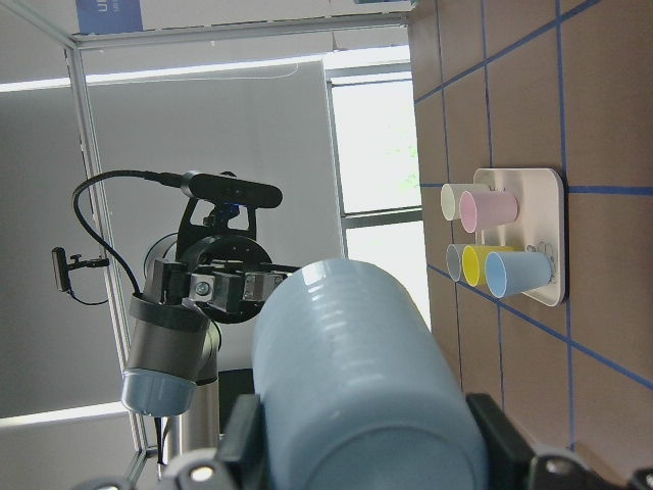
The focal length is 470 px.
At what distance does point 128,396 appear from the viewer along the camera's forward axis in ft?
1.55

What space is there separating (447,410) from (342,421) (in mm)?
25

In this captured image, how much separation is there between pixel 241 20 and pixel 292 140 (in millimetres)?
1172

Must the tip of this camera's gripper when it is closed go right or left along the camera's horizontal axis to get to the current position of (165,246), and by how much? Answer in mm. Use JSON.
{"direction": "left", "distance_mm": 173}

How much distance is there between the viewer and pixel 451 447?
0.11 m

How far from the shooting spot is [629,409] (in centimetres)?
62.2

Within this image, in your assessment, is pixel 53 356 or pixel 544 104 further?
pixel 53 356

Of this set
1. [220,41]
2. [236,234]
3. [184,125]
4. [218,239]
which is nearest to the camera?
[218,239]

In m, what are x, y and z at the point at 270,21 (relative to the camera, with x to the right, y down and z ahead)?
(-0.170, -0.610, 1.306)

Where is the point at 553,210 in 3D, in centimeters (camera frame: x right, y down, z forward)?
(34.4, -4.9, 73.4)

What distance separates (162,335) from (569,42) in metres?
0.65

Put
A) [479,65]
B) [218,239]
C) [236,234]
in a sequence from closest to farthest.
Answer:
1. [218,239]
2. [236,234]
3. [479,65]

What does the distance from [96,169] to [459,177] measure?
956 mm

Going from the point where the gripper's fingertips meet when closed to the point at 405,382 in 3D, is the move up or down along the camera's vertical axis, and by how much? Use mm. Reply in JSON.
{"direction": "up", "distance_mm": 27}

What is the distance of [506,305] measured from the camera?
95.0cm

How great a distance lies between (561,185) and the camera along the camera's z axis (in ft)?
2.31

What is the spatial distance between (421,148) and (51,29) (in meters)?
1.00

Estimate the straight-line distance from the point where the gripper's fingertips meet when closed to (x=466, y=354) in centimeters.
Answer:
112.3

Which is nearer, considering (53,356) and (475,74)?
(475,74)

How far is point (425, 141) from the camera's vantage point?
4.312 ft

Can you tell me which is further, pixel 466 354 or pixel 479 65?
pixel 466 354

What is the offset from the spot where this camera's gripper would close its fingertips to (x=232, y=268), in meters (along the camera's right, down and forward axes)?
(-0.086, -0.040, 0.195)

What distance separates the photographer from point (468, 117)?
1.01 m

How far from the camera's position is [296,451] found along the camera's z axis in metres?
0.11

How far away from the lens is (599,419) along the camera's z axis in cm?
68.8

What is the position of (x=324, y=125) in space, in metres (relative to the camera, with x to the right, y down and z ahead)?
(-0.039, -0.609, 2.455)

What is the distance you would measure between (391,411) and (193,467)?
0.05 metres
